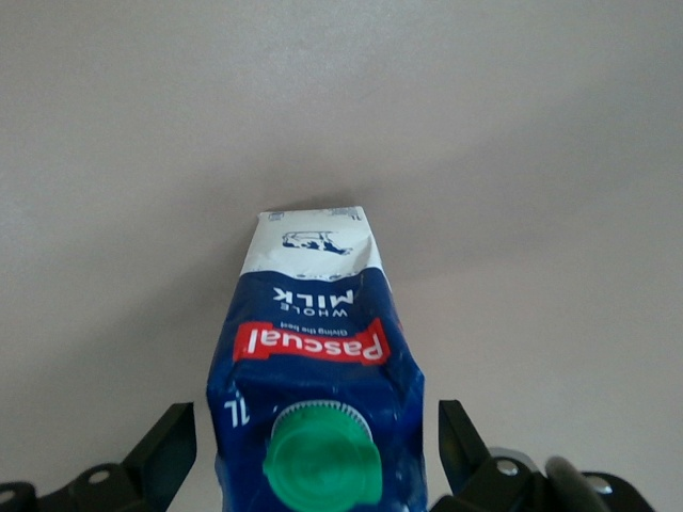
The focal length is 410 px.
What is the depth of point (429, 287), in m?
0.333
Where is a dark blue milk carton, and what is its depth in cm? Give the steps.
Pixel: (316, 386)
Edge pixels: (213, 364), (412, 358)
Size in pixels = √((412 - 213)² + (364 - 358)²) = 199 px
True size ≈ 6.8 cm
Distance = focal length · true size / size in pixels = 410 · 6.8 / 199 = 14.0 cm
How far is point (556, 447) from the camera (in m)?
0.407
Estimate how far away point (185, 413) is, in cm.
14.0
